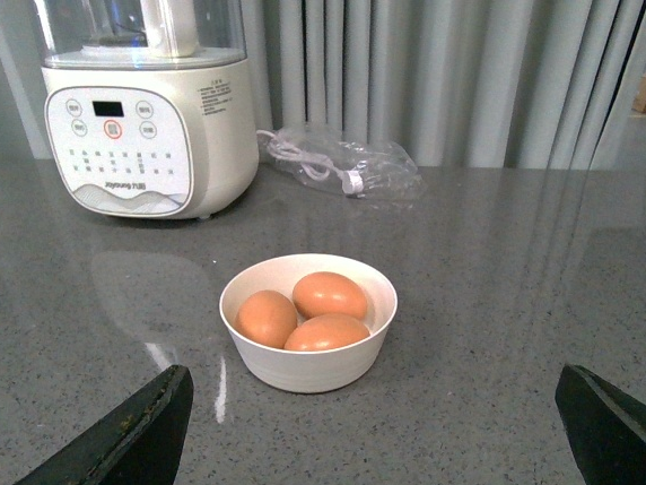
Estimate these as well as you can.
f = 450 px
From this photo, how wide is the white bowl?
Approximately 109 mm.
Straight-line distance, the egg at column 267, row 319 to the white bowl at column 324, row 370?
Approximately 53 mm.
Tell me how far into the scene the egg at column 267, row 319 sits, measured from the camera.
Approximately 296 mm.
